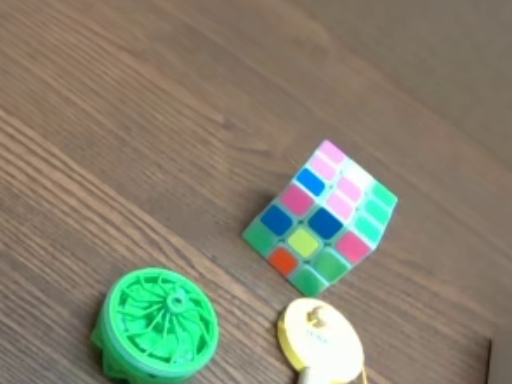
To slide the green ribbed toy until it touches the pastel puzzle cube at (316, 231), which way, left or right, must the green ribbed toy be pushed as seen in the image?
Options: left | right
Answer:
right
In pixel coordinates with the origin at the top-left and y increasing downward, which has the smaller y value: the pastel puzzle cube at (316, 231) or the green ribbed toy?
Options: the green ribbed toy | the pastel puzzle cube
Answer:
the pastel puzzle cube
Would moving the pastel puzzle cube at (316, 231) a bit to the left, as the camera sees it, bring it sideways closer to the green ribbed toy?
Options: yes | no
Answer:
yes
